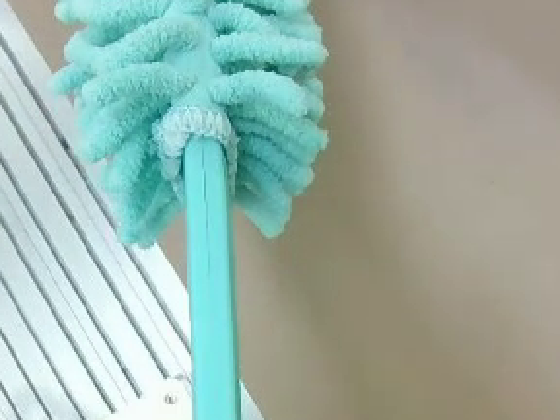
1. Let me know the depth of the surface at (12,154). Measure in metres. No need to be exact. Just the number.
0.59
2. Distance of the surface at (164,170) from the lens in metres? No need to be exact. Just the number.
0.15
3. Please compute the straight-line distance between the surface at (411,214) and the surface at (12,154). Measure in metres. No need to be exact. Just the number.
0.37
